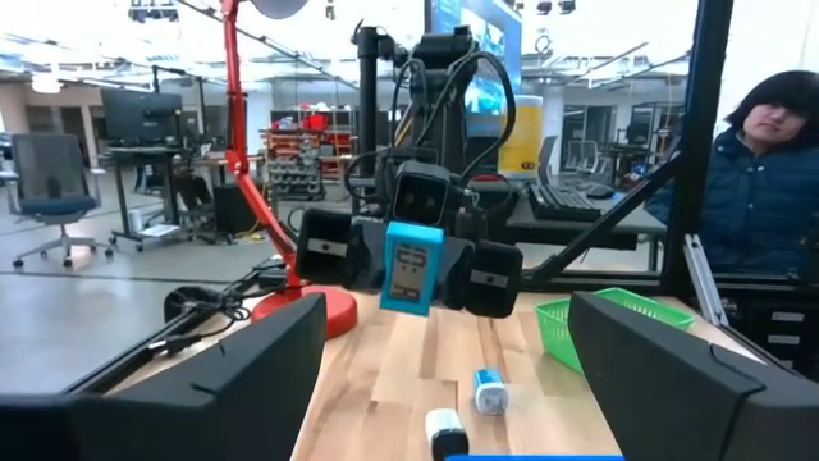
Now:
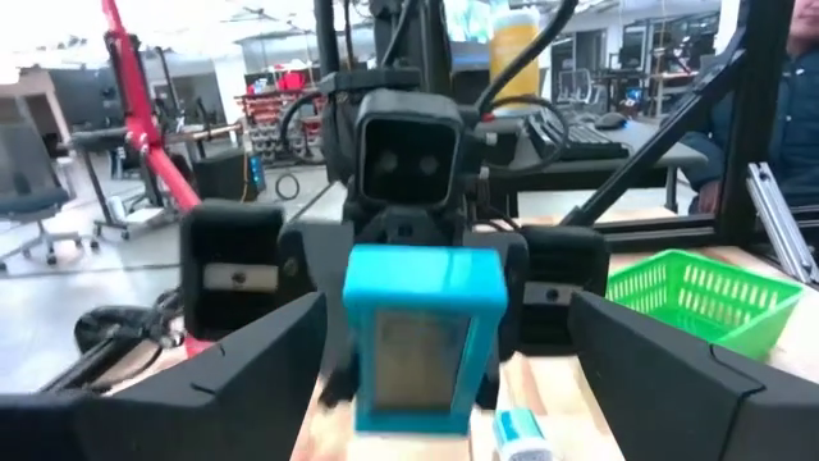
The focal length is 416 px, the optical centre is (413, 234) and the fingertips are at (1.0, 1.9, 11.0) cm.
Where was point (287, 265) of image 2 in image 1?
[352, 240]
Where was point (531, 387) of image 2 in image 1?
[502, 366]
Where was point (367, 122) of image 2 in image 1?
[401, 176]
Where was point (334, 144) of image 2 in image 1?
[382, 185]
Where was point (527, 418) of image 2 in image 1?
[495, 374]
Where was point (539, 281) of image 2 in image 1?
[482, 271]
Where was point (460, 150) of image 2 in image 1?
[448, 196]
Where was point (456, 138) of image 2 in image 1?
[446, 190]
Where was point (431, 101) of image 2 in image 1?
[436, 169]
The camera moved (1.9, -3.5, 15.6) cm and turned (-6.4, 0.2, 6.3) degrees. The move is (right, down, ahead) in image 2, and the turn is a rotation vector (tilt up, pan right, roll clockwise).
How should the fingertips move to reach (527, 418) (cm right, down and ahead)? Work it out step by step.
In image 1: (495, 374)
Lens distortion: small
Corrected for the turn = (495, 374) rotated by (6.4, -0.2, -6.3) degrees = (503, 315)
Disparity in y = 315 - 418 = -103 px
Pixels from centre = 315 - 234 = 81 px
Depth = (focal length * move down - pixels from centre * move ahead) / disparity = (416 * (-3.5) - 81 * 15.6) / (-103) = (-1456 - 1263.6) / (-103) = -2719.6 / (-103) = 26.4 cm
Right of the camera = (x - centre x) * depth / focal length = (527 - 413) * 26.4 / 416 = 7.2 cm
Down from the camera = (y - centre y) * depth / focal length = (418 - 234) * 26.4 / 416 = 11.7 cm
Offset = (right, down, depth) - fingertips = (7.2, 11.7, 26.4) - (1.0, 1.9, 11.0) = (6.2, 9.8, 15.4) cm
Between the fingers? no
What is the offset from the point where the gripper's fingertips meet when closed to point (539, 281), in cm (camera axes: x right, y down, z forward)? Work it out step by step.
In image 1: (482, 271)
Lens distortion: small
Corrected for the turn = (482, 271) rotated by (6.4, -0.2, -6.3) degrees = (481, 217)
Disparity in y = 217 - 281 = -64 px
Pixels from centre = 217 - 234 = -17 px
Depth = (focal length * move down - pixels from centre * move ahead) / disparity = (416 * (-3.5) - (-17) * 15.6) / (-64) = (-1456 - (-265.2)) / (-64) = -1190.8 / (-64) = 18.6 cm
Right of the camera = (x - centre x) * depth / focal length = (539 - 413) * 18.6 / 416 = 5.6 cm
Down from the camera = (y - centre y) * depth / focal length = (281 - 234) * 18.6 / 416 = 2.1 cm
Offset = (right, down, depth) - fingertips = (5.6, 2.1, 18.6) - (1.0, 1.9, 11.0) = (4.6, 0.2, 7.6) cm
Between the fingers? no
